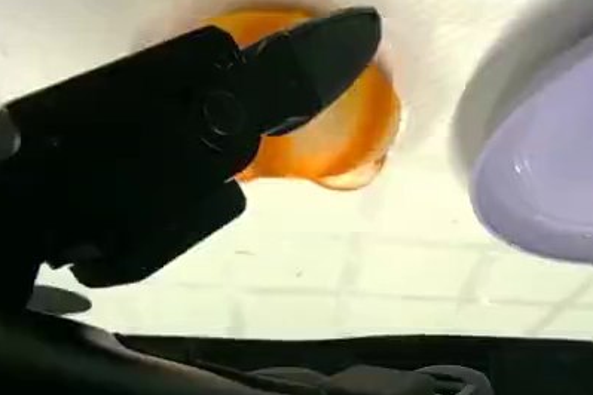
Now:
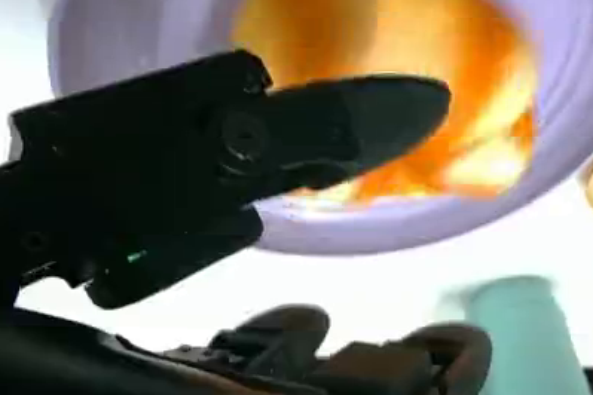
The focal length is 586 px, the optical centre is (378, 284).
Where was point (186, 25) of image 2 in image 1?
[555, 110]
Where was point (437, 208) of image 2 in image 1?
out of view
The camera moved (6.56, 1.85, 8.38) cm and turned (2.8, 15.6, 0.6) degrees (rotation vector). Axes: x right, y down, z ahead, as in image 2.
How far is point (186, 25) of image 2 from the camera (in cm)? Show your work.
In image 1: (555, 110)
Lens distortion: small
Corrected for the turn = (555, 110) rotated by (-2.8, -15.6, -0.6) degrees = (388, 147)
Shift in x = 388 - 186 = 202 px
Pixels from centre = 388 - 378 = 10 px
Depth = (focal length × move right - pixels from centre × move ahead) / shift = (586 × 6.56 - 10 × 8.38) / 202 = (3844.16 - 83.8) / 202 = 3760.36 / 202 = 18.6 cm
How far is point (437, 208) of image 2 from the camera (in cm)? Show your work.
In image 1: out of view, so can't triangulate
Depth by eye ≈ 27.8 cm
